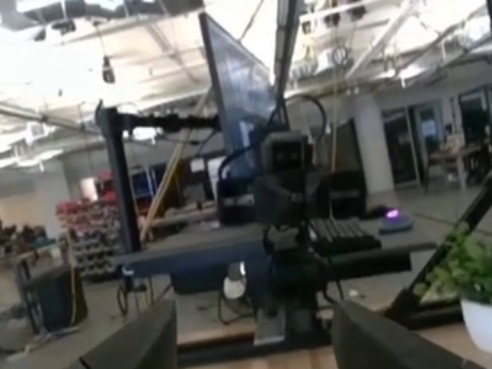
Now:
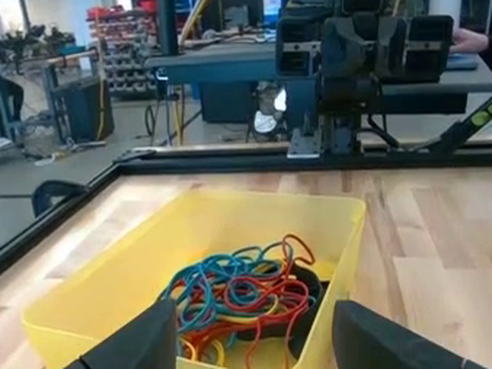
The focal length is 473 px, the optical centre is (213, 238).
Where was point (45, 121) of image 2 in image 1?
[18, 313]
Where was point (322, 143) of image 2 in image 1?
[286, 323]
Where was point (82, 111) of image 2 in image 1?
[54, 299]
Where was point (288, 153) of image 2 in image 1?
[255, 338]
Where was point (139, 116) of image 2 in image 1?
[111, 296]
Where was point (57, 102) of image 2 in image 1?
[29, 294]
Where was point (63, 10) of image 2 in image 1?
[33, 209]
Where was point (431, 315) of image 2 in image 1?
out of view
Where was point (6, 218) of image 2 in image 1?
out of view
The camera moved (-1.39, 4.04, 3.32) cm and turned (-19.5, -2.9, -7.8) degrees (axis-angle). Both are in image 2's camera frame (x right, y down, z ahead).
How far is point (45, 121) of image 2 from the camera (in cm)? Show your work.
Same point in image 1: (18, 313)
Lens distortion: small
Corrected for the turn = (18, 313) rotated by (19.5, 2.9, 7.8) degrees = (46, 125)
Shift in y = 125 - 121 = 4 px, too small to triangulate
Depth by eye: about 361.6 cm
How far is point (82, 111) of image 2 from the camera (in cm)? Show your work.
Same point in image 1: (54, 299)
Lens distortion: small
Corrected for the turn = (54, 299) rotated by (19.5, 2.9, 7.8) degrees = (81, 116)
Shift in y = 116 - 111 = 5 px, too small to triangulate
Depth by eye: about 345.1 cm
